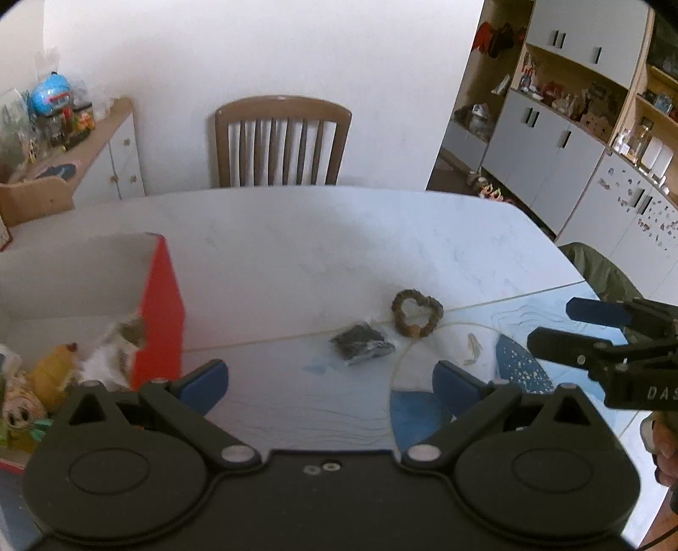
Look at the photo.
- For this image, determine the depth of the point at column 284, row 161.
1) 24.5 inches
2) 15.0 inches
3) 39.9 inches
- 3)
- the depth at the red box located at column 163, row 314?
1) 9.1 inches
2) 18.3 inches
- 1)
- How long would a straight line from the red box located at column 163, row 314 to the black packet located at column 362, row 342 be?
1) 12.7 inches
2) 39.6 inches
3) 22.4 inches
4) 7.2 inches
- 4)
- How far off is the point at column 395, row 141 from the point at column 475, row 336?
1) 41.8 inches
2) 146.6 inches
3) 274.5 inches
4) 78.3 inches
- 1)
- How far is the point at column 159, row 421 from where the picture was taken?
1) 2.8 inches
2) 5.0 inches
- 1)
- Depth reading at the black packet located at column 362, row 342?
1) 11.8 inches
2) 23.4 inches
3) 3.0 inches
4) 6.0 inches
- 1)
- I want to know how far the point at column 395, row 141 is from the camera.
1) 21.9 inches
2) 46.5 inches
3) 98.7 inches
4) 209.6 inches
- 2)
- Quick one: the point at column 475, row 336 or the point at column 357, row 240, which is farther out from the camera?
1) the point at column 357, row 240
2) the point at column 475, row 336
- 1)
